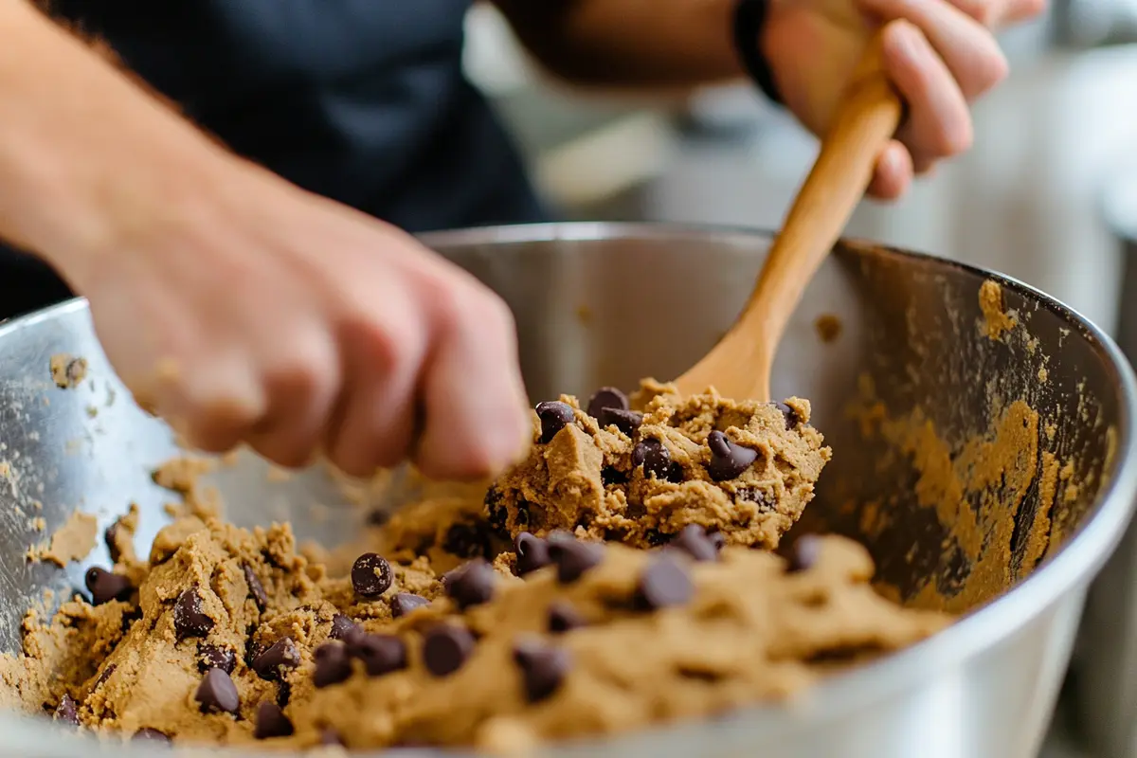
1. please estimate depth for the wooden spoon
roughly 44.4 centimeters
